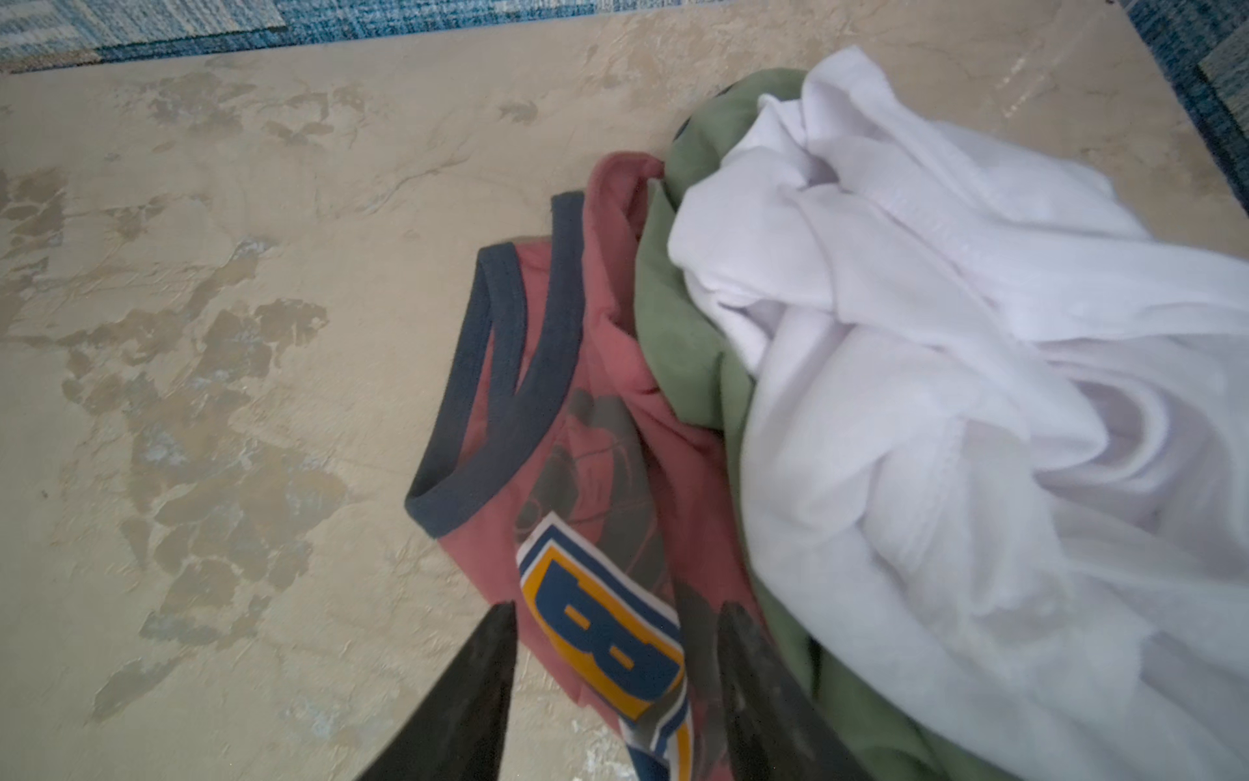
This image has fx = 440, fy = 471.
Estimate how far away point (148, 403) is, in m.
0.21
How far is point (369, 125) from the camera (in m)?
0.26
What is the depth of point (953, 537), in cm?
9.3
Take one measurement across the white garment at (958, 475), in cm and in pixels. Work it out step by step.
Physical size ≈ 16.1 cm
Edges: (958, 128), (958, 742)
Size in pixels = 742 - 128 = 614 px
